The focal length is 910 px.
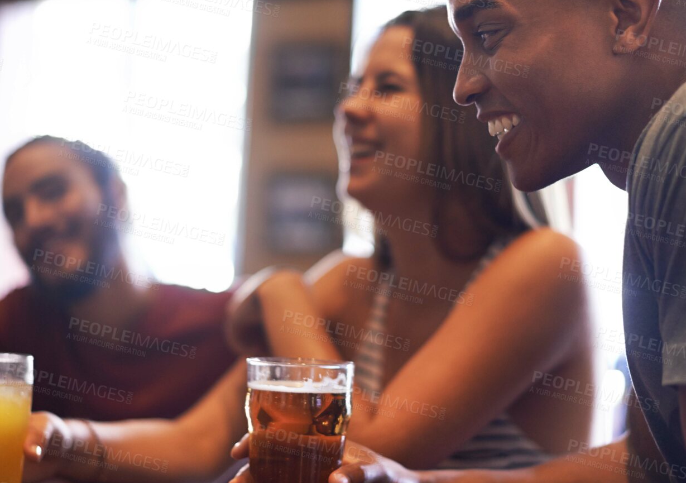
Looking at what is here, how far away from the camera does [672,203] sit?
0.77 metres

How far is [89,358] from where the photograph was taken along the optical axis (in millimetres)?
1979

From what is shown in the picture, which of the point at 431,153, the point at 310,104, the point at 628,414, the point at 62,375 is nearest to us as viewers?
the point at 628,414

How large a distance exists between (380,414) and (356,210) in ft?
4.73

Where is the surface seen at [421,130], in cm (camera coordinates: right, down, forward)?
(13, -19, 155)

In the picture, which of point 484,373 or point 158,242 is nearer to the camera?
point 484,373

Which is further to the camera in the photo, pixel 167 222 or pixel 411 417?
pixel 167 222

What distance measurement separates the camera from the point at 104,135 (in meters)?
5.95

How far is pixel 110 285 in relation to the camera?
2.06 m

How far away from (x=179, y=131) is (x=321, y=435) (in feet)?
16.3

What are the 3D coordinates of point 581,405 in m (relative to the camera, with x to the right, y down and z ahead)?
(0.38, 0.26, 1.44)

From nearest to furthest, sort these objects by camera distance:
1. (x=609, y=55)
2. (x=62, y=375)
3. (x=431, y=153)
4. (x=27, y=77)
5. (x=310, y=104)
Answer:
(x=609, y=55), (x=431, y=153), (x=62, y=375), (x=310, y=104), (x=27, y=77)

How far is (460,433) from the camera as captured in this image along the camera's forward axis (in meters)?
1.26

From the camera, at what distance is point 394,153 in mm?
1552

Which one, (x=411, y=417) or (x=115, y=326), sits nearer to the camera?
(x=411, y=417)

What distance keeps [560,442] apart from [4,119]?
5844mm

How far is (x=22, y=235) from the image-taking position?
6.54ft

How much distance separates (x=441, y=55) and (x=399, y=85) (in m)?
0.09

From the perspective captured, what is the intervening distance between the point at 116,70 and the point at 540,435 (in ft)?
16.8

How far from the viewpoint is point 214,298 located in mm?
2086

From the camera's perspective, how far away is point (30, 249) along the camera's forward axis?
199 cm

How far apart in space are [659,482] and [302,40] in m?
4.24

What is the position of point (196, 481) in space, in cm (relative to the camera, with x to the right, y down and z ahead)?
(-25, 41, 156)
